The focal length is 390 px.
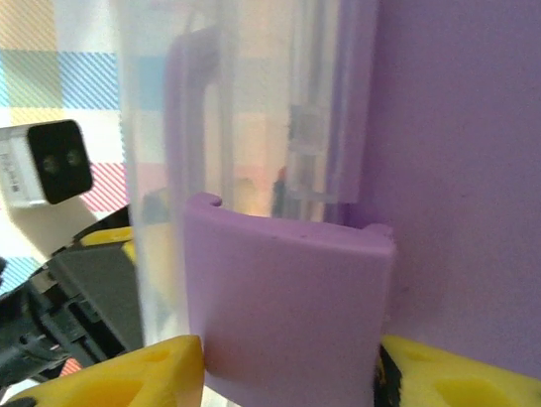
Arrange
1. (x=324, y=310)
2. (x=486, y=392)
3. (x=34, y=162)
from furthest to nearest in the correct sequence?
(x=34, y=162)
(x=324, y=310)
(x=486, y=392)

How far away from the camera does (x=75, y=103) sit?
63.8 cm

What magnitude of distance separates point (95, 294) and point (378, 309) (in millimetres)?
137

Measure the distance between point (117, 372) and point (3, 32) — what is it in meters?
0.722

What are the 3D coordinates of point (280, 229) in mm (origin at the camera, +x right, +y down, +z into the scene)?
(3, 6, 95)

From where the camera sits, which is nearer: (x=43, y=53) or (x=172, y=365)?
(x=172, y=365)

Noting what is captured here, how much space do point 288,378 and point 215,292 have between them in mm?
29

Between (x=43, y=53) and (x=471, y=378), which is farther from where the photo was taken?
(x=43, y=53)

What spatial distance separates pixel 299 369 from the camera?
0.097 metres

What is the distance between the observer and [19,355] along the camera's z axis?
238 mm

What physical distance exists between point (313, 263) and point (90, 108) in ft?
2.134

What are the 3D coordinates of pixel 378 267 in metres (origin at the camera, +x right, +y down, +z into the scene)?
(0.024, 0.014, 0.086)

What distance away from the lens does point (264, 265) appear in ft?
0.316

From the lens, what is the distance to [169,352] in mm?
79

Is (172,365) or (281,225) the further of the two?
(281,225)

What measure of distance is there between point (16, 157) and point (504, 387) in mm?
226

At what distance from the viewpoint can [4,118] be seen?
63.5 centimetres

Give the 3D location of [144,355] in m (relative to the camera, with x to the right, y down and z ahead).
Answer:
(-0.025, 0.031, 0.078)

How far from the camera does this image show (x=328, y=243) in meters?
0.089

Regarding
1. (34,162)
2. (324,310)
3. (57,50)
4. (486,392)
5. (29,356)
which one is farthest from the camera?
(57,50)

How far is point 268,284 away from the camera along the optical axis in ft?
0.317

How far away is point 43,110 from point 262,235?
67.3 cm

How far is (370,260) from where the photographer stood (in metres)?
0.087
